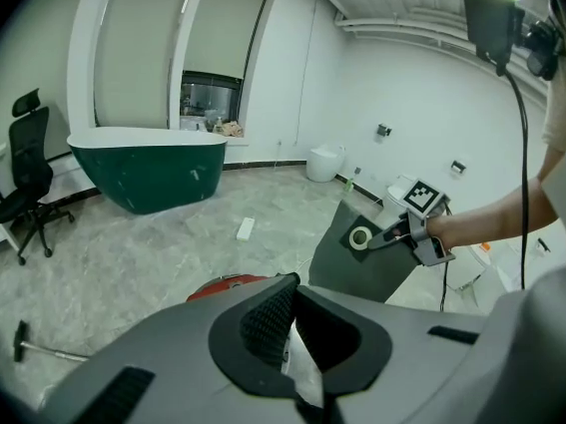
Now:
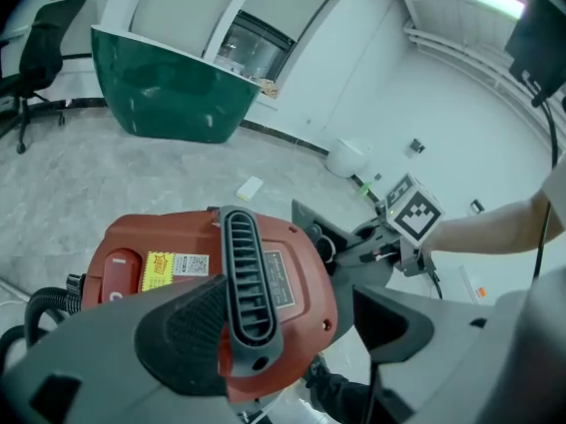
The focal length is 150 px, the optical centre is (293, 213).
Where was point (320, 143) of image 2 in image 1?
[296, 157]
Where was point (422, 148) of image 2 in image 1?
[389, 130]
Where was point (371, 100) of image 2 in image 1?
[330, 100]
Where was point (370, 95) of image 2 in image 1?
[327, 97]
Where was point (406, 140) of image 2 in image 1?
[372, 127]
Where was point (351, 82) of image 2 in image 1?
[305, 93]
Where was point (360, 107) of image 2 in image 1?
[322, 111]
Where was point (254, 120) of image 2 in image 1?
[232, 161]
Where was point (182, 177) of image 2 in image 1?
[191, 239]
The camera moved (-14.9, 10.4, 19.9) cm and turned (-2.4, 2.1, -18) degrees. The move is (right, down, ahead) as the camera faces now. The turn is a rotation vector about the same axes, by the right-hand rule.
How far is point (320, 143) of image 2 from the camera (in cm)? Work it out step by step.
Match in image 1: (296, 157)
Lens distortion: small
Without the rotation = (296, 157) rotated by (2.4, -2.1, 18) degrees = (309, 153)
Disparity in x = 309 - 320 = -11 px
Pixels from centre = 309 - 293 = 16 px
Depth = (focal length * move right - pixels from centre * move ahead) / disparity = (150 * (-14.9) - 16 * 19.9) / (-11) = (-2235 - 318.4) / (-11) = -2553.4 / (-11) = 232.1 cm
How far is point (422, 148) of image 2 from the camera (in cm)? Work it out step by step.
Match in image 1: (389, 130)
Lens distortion: too large to triangulate
Depth ~ 159.9 cm
